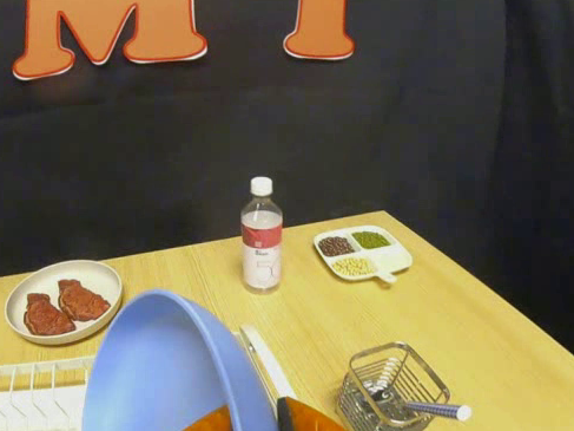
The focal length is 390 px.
From the viewpoint, the wooden table at (508, 370) is farther than the light blue plate at (157, 381) by approximately 20.3cm.
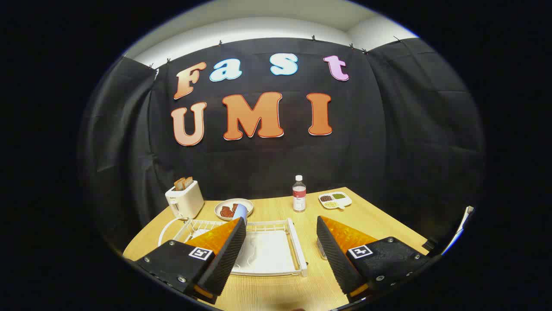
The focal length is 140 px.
From the viewpoint, the spot at pixel (372, 192) is farther than the dish rack at (297, 246) by approximately 57.3cm.
